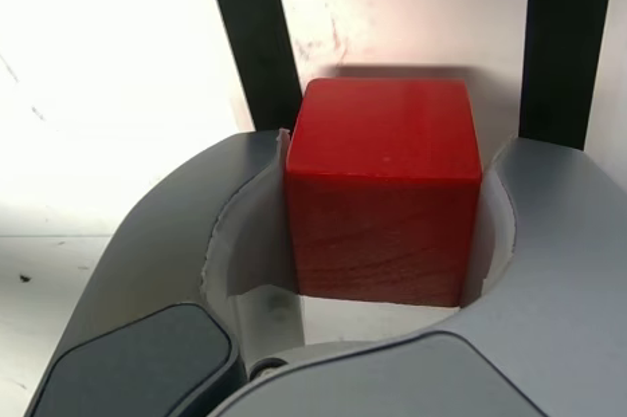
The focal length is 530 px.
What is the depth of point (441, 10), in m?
0.134
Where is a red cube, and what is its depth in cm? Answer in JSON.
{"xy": [383, 162], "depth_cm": 10.7}
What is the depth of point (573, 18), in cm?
12.9
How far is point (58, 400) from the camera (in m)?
0.065
